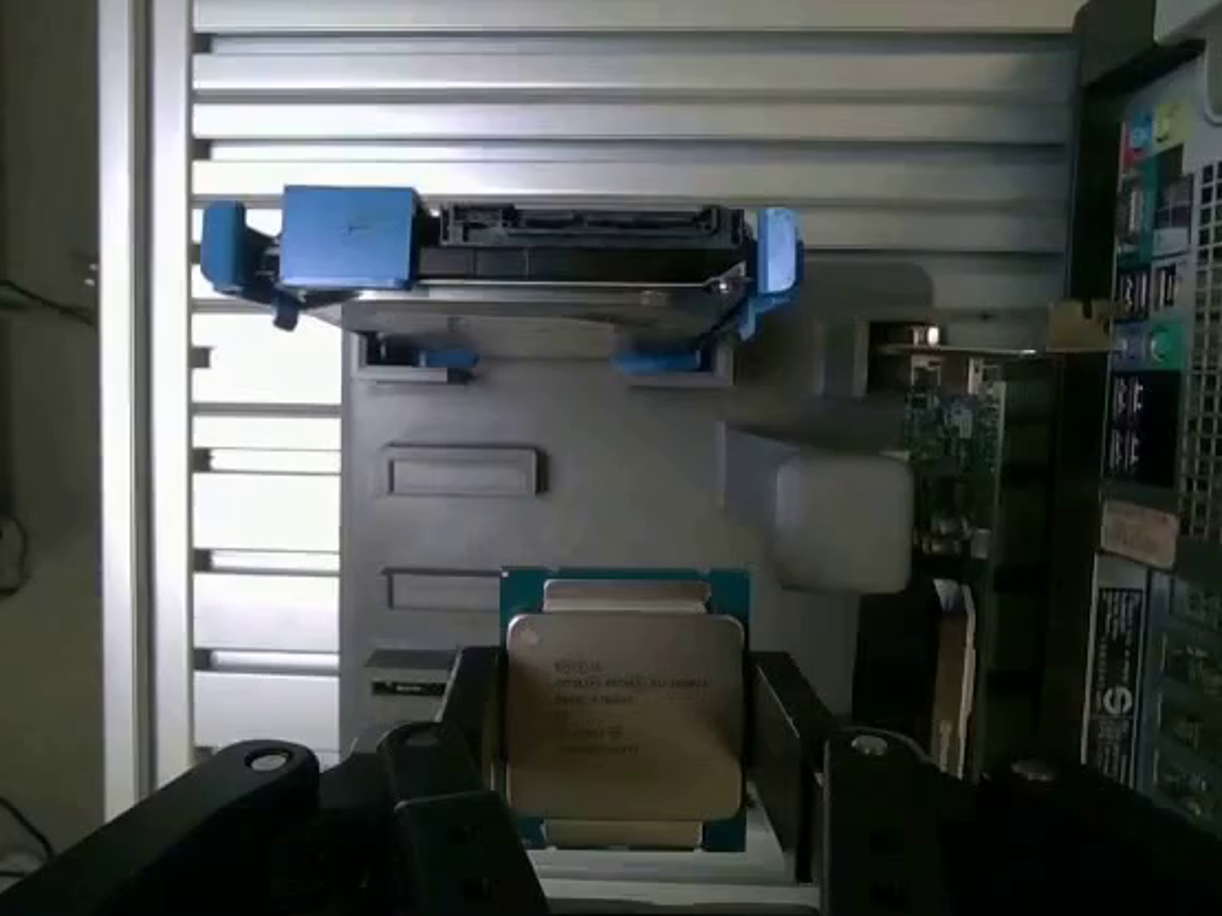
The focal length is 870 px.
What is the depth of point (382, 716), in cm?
31.5
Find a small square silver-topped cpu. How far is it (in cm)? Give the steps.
Position in the image: (624, 701)
Opposite edges: (624, 613), (624, 820)
Size in pixels = 820 - 613 = 207 px
Actual size ~ 3.2 cm
Distance = focal length * actual size / size in pixels = 870 * 3.2 / 207 = 13.4 cm
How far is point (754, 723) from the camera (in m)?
0.136
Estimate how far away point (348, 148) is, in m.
0.330
